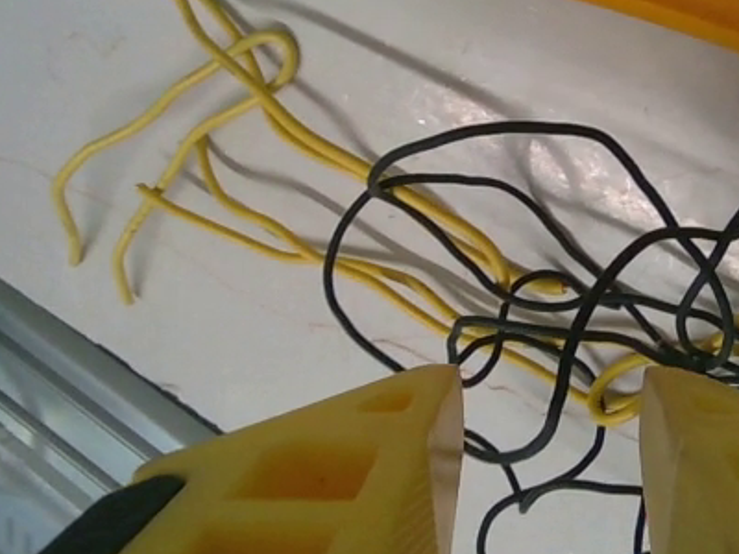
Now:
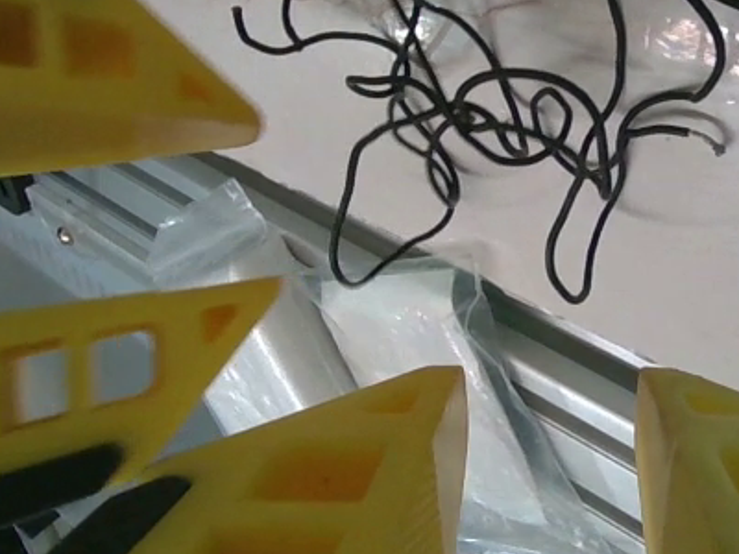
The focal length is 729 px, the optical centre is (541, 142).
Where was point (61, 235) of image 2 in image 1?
out of view
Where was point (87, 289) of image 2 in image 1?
out of view
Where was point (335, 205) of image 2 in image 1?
hidden
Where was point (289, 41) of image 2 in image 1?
hidden
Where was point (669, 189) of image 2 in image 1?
out of view
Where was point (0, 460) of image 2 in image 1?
out of view
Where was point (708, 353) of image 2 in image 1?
out of view
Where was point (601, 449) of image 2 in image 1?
out of view
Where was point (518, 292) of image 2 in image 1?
out of view
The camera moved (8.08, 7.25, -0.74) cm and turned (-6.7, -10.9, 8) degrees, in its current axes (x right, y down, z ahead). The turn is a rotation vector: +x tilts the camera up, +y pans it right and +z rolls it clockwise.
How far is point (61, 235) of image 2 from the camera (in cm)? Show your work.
In image 1: out of view, so can't triangulate
Depth ~ 34.6 cm
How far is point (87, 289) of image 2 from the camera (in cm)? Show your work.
In image 1: out of view, so can't triangulate
Depth ~ 36.8 cm
